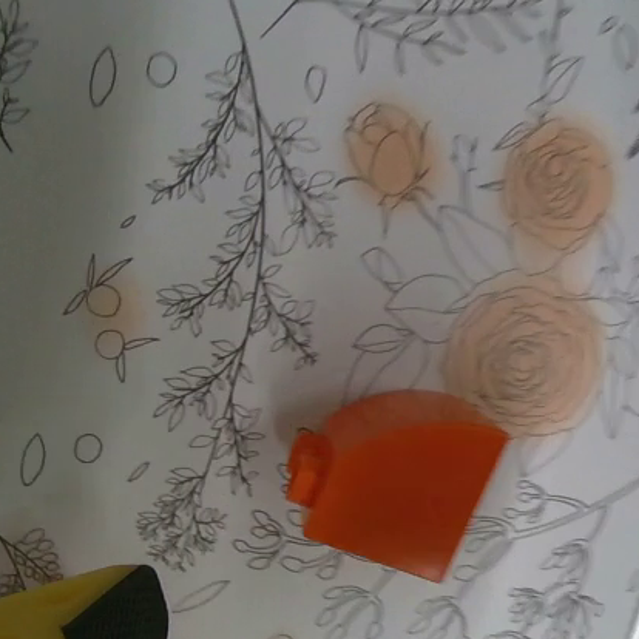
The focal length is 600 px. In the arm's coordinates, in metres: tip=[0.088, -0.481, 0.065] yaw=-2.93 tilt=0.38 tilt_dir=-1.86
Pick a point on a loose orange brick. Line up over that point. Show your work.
Loose orange brick: pixel (395, 485)
Spot straight below the gripper: (401, 547)
Error right in the image ~ 0.000 m
Error up in the image ~ 0.012 m
Image right, in the arm's axes = (cos(yaw), sin(yaw)) = (cos(-2.93), sin(-2.93)) = (-0.978, -0.210)
Image up, in the arm's axes = (-sin(yaw), cos(yaw)) = (0.210, -0.978)
Move = error right * image right + error up * image up = 0.000 * (-0.978, -0.210) + 0.012 * (0.210, -0.978) = (0.003, -0.012) m
Target = tip + move = (0.088, -0.481) + (0.003, -0.012) = (0.091, -0.493) m
Length of the move = sqrt(0.003**2 + (-0.012)**2) = 0.012 m
Lined up already (within 0.02 m)? 0.012 < 0.02, so yes
